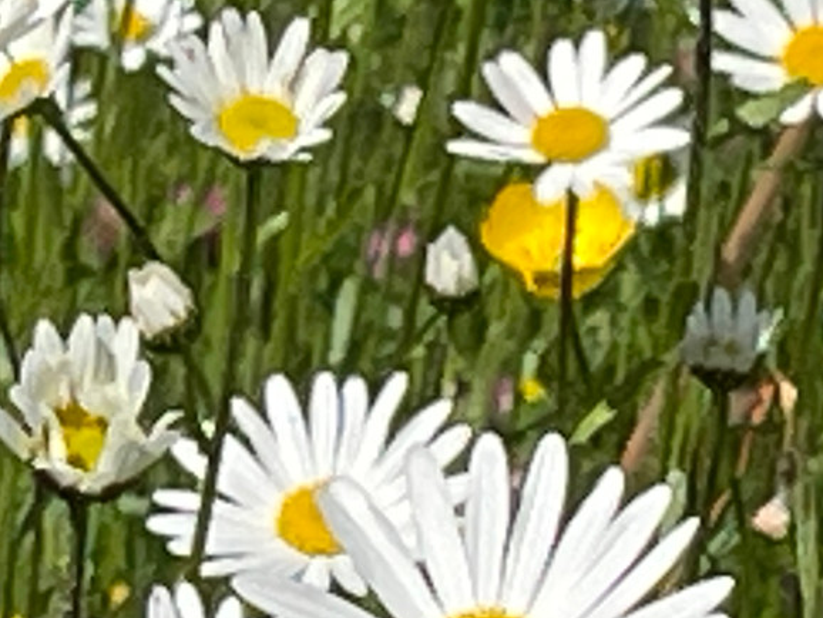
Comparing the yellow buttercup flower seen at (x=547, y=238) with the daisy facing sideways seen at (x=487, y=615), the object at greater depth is the yellow buttercup flower.
